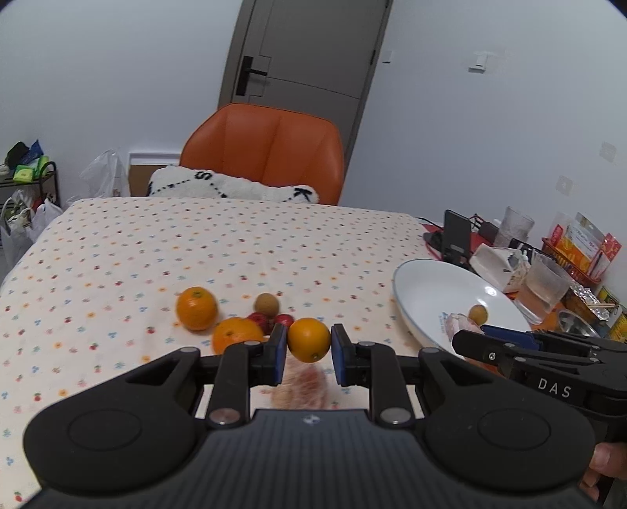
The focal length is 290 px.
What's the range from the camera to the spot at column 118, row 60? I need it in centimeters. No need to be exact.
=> 101 centimeters.
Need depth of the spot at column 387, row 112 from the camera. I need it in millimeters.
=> 1448 millimeters.
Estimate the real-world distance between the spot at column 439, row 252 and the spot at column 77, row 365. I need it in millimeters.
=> 563 millimeters.
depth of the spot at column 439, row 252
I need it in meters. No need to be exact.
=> 0.52 meters.
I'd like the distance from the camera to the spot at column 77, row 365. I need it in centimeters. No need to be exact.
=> 17 centimeters.
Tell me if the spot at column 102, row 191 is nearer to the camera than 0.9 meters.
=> No.
